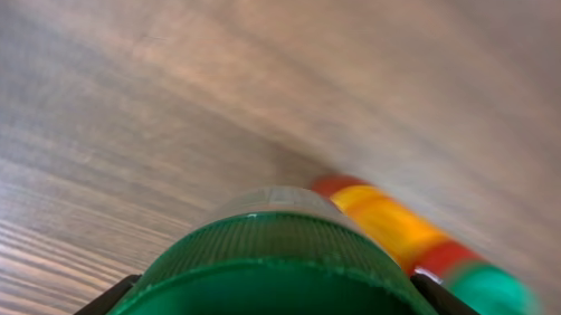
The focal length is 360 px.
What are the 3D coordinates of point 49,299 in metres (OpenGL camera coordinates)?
(-0.153, -0.094, -0.233)

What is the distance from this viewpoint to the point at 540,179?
350 mm

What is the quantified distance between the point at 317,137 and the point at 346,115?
0.029 meters

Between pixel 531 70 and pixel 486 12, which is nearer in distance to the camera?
pixel 486 12

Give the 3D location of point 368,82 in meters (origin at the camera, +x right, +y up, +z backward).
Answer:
(0.067, 0.057, -0.279)

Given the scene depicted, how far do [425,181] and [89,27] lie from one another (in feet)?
0.896

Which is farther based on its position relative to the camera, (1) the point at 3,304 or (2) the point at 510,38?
(2) the point at 510,38

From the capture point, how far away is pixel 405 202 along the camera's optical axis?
0.305 metres

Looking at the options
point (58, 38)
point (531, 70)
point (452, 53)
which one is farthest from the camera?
point (531, 70)

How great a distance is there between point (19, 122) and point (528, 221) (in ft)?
1.414

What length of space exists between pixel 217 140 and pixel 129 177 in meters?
0.063

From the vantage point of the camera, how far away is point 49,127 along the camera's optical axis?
21.9 centimetres

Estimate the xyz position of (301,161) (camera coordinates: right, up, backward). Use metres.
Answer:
(0.015, -0.003, -0.272)

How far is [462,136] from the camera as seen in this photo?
1.027 ft

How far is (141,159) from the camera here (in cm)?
23.7

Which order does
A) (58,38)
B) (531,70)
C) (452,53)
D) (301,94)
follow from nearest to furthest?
(58,38), (301,94), (452,53), (531,70)

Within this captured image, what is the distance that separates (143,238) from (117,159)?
5.7 cm

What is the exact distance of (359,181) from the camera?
0.942ft

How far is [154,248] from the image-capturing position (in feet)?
0.816

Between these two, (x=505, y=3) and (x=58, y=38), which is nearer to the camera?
(x=58, y=38)

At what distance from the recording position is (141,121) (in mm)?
234

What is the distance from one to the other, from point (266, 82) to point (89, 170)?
0.130 metres

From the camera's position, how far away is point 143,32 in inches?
8.96
